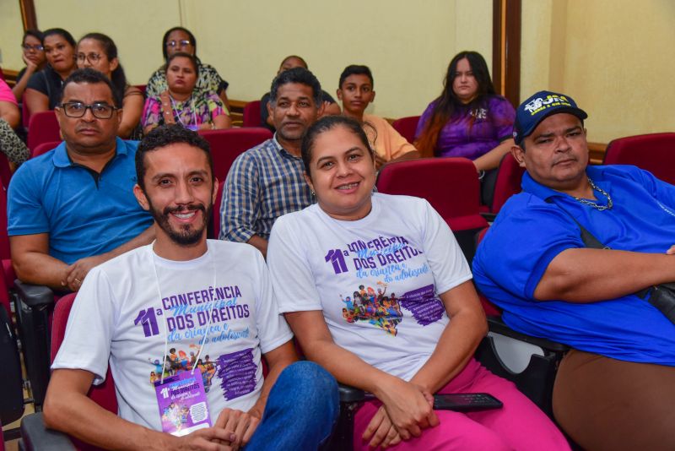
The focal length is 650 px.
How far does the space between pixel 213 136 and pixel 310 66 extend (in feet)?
8.32

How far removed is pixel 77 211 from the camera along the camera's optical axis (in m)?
2.03

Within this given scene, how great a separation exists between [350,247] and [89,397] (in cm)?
68

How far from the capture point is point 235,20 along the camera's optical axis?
5.67 m

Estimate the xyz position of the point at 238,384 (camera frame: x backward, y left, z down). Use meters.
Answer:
(-1.43, 0.22, 0.35)

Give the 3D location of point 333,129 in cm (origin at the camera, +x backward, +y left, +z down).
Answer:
(-167, 1, -25)

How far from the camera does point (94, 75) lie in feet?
7.11

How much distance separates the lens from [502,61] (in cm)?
402

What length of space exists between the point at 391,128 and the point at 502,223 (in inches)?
80.3

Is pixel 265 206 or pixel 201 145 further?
pixel 265 206

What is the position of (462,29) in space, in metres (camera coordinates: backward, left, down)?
(-4.25, -0.82, -1.29)

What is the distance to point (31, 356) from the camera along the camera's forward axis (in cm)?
177

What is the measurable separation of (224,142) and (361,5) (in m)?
2.35

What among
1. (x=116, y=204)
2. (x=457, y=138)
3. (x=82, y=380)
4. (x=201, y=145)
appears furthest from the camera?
(x=457, y=138)

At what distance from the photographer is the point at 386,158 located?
140 inches

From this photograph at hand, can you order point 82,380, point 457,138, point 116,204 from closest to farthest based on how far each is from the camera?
point 82,380
point 116,204
point 457,138

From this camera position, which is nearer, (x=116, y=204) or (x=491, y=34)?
(x=116, y=204)

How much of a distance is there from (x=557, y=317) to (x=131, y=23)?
5.60 meters

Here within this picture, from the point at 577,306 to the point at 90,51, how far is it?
10.1ft

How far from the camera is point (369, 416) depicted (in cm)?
148

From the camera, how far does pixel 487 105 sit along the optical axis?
11.8ft

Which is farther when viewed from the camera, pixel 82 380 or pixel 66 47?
pixel 66 47

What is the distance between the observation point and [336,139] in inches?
64.9
